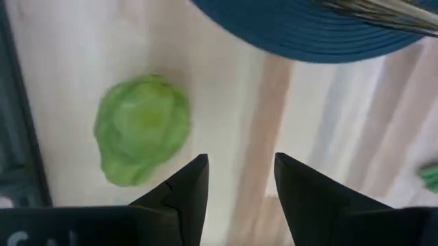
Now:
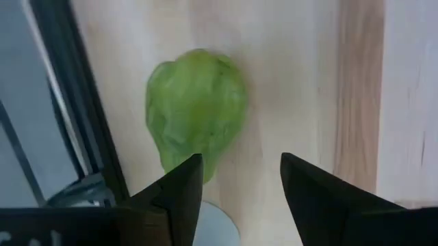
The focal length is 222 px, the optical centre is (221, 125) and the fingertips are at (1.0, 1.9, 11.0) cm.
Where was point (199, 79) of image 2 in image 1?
[159, 108]
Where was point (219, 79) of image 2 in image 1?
[175, 109]
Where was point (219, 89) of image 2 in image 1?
[174, 117]
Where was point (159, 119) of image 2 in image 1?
[111, 132]
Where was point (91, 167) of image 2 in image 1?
[7, 162]
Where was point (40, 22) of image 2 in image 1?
out of view
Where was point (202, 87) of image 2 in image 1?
[160, 115]
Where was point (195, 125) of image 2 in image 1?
[148, 144]
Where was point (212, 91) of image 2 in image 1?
[168, 119]
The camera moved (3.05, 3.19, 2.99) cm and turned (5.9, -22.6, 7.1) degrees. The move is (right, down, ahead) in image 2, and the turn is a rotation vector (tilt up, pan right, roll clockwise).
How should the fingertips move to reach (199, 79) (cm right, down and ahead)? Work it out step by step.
In image 1: (159, 108)
Lens distortion: small
Without the rotation = (159, 108) rotated by (-5.9, 22.6, -7.1) degrees = (248, 133)
Shift in y = 133 - 79 = 54 px
Pixels from centre = 133 - 125 = 8 px
Depth = (focal length * move down - pixels from centre * move ahead) / shift = (222 * 3.19 - 8 * 2.99) / 54 = (708.18 - 23.92) / 54 = 684.26 / 54 = 12.7 cm
Right of the camera = (x - centre x) * depth / focal length = (199 - 221) * 12.7 / 222 = -1.3 cm
Down from the camera = (y - centre y) * depth / focal length = (79 - 125) * 12.7 / 222 = -2.6 cm
From the fingertips = (right, down, depth) - fingertips = (-1.3, -2.6, 12.7) - (1.0, 1.9, 11.0) = (-2.3, -4.5, 1.7) cm
Between the fingers? no
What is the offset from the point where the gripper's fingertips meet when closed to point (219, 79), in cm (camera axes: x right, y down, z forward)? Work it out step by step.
In image 1: (175, 109)
Lens distortion: small
Without the rotation = (175, 109) rotated by (-5.9, 22.6, -7.1) degrees = (263, 132)
Shift in y = 132 - 79 = 53 px
Pixels from centre = 132 - 125 = 7 px
Depth = (focal length * move down - pixels from centre * move ahead) / shift = (222 * 3.19 - 7 * 2.99) / 53 = (708.18 - 20.93) / 53 = 687.25 / 53 = 13.0 cm
Right of the camera = (x - centre x) * depth / focal length = (219 - 221) * 13.0 / 222 = -0.1 cm
Down from the camera = (y - centre y) * depth / focal length = (79 - 125) * 13.0 / 222 = -2.7 cm
From the fingertips = (right, down, depth) - fingertips = (-0.1, -2.7, 13.0) - (1.0, 1.9, 11.0) = (-1.1, -4.6, 2.0) cm
Between the fingers? no
